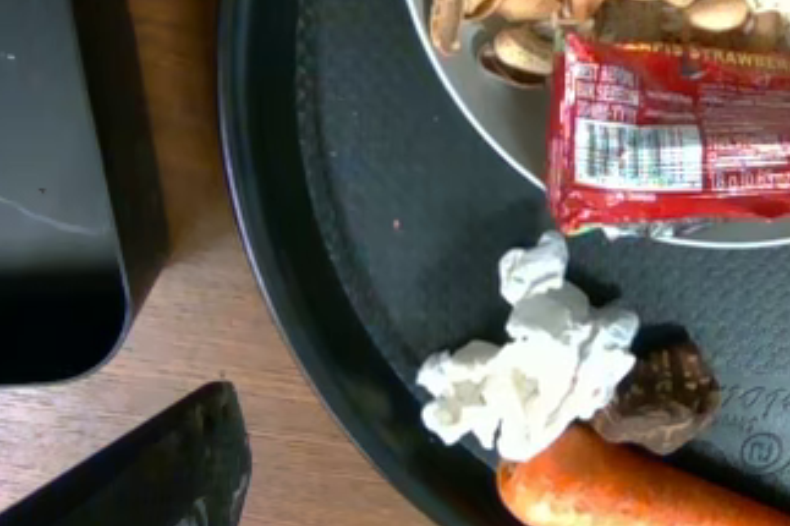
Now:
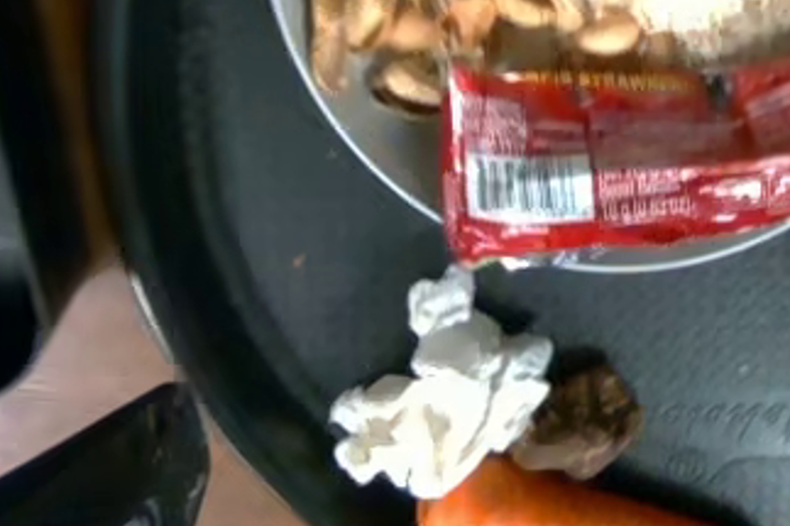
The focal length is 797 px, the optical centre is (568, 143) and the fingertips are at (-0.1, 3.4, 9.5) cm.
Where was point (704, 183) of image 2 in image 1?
out of view
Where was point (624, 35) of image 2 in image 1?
[732, 13]
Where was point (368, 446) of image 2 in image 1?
[456, 407]
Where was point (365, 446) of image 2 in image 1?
[453, 408]
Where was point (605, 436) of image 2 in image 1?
[687, 412]
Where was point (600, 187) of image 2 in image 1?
[709, 158]
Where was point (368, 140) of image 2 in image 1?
[477, 105]
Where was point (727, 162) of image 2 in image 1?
out of view
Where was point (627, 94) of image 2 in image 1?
[735, 68]
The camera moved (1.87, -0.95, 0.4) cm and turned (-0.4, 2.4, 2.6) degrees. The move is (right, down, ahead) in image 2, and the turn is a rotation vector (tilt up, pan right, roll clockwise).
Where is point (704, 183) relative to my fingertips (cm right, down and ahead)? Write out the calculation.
Match in image 1: out of view, so can't triangulate
Depth by eye ≈ 19.4 cm
Right of the camera = (x - centre x) × depth / focal length = (704 - 568) × 19.4 / 797 = 3.3 cm
Down from the camera = (y - centre y) × depth / focal length = (183 - 143) × 19.4 / 797 = 1.0 cm
Offset = (right, down, depth) - fingertips = (3.3, 1.0, 19.4) - (-0.1, 3.4, 9.5) = (3.4, -2.4, 9.9) cm
Between the fingers? no
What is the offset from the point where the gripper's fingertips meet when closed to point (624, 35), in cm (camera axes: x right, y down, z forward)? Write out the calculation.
Match in image 1: (732, 13)
Lens distortion: small
Corrected for the turn = (732, 13) rotated by (0.4, -2.4, -2.6) degrees = (692, 2)
Parallax in x = 692 - 624 = 68 px
Pixels from centre = 692 - 568 = 124 px
Depth = (focal length × move right - pixels from centre × move ahead) / parallax = (797 × 1.87 - 124 × 0.4) / 68 = (1490.39 - 49.6) / 68 = 1440.79 / 68 = 21.2 cm
Right of the camera = (x - centre x) × depth / focal length = (624 - 568) × 21.2 / 797 = 1.5 cm
Down from the camera = (y - centre y) × depth / focal length = (35 - 143) × 21.2 / 797 = -2.9 cm
Offset = (right, down, depth) - fingertips = (1.5, -2.9, 21.2) - (-0.1, 3.4, 9.5) = (1.6, -6.3, 11.7) cm
Between the fingers? no
